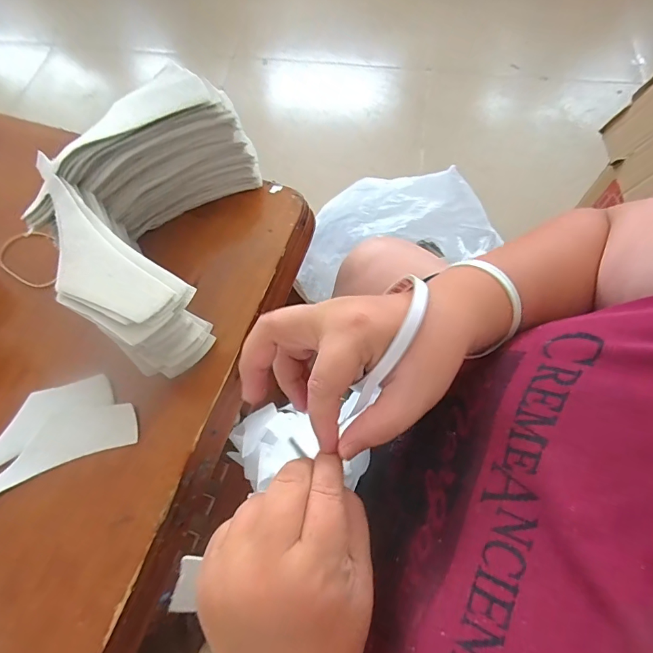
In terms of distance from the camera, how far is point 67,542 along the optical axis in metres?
0.367

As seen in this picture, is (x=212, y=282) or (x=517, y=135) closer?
(x=212, y=282)

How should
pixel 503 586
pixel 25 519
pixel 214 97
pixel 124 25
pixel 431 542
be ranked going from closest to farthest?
pixel 503 586 < pixel 431 542 < pixel 25 519 < pixel 214 97 < pixel 124 25

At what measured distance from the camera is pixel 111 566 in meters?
0.361

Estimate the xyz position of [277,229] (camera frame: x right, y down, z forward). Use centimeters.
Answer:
(-5.8, -11.5, 49.8)

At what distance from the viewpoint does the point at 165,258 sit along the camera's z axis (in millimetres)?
482

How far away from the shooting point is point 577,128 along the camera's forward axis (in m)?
1.060

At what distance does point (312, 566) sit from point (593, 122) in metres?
1.304

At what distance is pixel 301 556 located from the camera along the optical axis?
7.45 inches

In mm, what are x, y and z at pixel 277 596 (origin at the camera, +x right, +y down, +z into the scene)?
(-22, 118, 182)

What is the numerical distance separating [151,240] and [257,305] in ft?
0.506

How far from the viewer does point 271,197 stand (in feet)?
1.706

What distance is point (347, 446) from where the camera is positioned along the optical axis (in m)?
0.231

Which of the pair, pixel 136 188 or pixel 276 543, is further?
pixel 136 188

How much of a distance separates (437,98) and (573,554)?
1.254 m

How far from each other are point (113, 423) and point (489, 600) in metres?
0.357

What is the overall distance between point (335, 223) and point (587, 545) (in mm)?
666

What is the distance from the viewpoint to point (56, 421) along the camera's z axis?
410 mm

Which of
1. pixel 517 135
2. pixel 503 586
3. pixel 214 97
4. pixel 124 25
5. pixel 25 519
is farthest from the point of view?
pixel 124 25

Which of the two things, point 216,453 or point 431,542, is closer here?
point 431,542

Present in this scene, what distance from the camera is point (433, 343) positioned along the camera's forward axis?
0.230 m

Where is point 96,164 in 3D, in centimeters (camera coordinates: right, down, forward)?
(-22.5, -15.8, 40.9)
